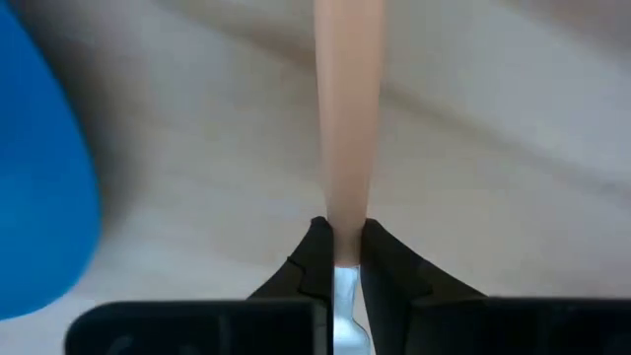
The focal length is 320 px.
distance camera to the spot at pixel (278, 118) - 12.9 centimeters
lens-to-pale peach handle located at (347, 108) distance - 8.0 centimeters
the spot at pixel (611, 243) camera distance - 16.3 centimeters
